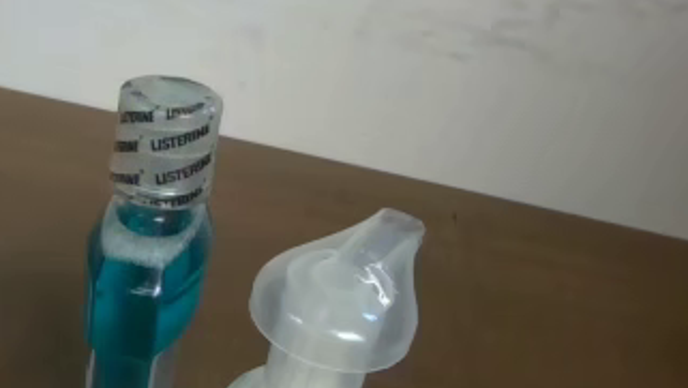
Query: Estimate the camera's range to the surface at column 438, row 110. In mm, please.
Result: Roughly 609 millimeters from the viewpoint.
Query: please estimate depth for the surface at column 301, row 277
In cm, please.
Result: 15.2 centimeters.
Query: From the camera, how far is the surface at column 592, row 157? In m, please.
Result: Looks like 0.626 meters.
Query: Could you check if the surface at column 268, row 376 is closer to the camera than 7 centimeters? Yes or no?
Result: No
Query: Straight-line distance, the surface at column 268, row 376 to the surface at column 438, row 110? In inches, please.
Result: I'd say 18.6 inches.
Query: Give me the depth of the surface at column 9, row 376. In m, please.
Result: Roughly 0.310 meters.
